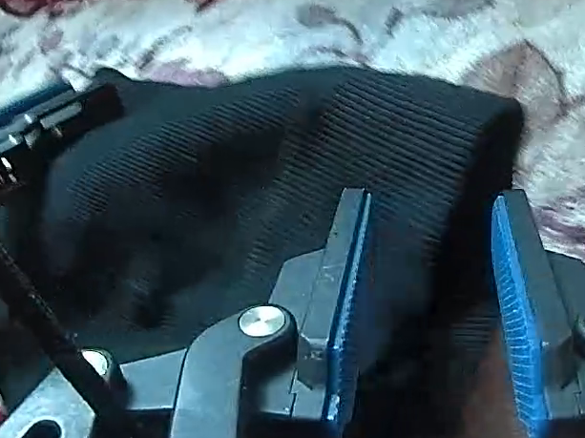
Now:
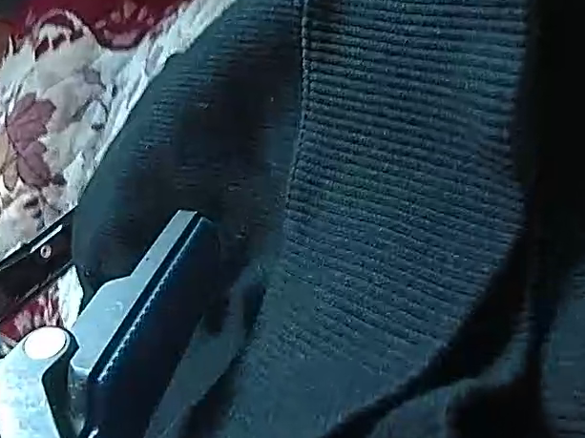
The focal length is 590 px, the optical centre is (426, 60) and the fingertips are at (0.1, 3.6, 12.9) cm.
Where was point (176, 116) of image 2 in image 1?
[160, 158]
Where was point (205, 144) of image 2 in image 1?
[175, 184]
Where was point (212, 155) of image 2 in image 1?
[176, 194]
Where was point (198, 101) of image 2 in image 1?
[186, 154]
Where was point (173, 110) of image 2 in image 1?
[157, 151]
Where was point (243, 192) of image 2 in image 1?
[193, 228]
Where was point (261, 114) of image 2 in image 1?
[229, 174]
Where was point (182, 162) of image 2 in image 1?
[154, 193]
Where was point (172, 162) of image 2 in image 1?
[144, 190]
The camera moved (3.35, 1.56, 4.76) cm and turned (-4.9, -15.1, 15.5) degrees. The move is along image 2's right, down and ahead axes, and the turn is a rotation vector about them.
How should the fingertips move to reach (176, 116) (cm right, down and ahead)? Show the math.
Same point in image 1: (160, 158)
Lens distortion: large, but it mostly cancels out here
Without the rotation = (160, 158) rotated by (4.9, 15.1, -15.5) degrees = (357, 144)
Shift in x = 357 − 176 = 181 px
Pixels from centre = 357 − 426 = -69 px
Depth = (focal length × move right − pixels from centre × move ahead) ÷ shift = (590 × 3.35 − (-69) × 4.76) ÷ 181 = (1976.5 − (-328.44)) ÷ 181 = 2304.94 ÷ 181 = 12.7 cm
Right of the camera ≈ -5.8 cm
Down from the camera ≈ 1.3 cm
From the fingertips = (right, down, depth) − fingertips = (-5.8, 1.3, 12.7) − (0.1, 3.6, 12.9) = (-5.9, -2.3, -0.2) cm
Between the fingers? no
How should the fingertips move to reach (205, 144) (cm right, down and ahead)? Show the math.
Same point in image 1: (175, 184)
Lens distortion: large, but it mostly cancels out here
Without the rotation = (175, 184) rotated by (4.9, 15.1, -15.5) degrees = (376, 164)
Shift in x = 376 − 205 = 171 px
Pixels from centre = 376 − 426 = -50 px
Depth = (focal length × move right − pixels from centre × move ahead) ÷ shift = (590 × 3.35 − (-50) × 4.76) ÷ 171 = (1976.5 − (-238)) ÷ 171 = 2214.5 ÷ 171 = 13.0 cm
Right of the camera ≈ -5.1 cm
Down from the camera ≈ 2.0 cm
From the fingertips = (right, down, depth) − fingertips = (-5.1, 2.0, 13.0) − (0.1, 3.6, 12.9) = (-5.2, -1.6, 0.1) cm
Between the fingers? no
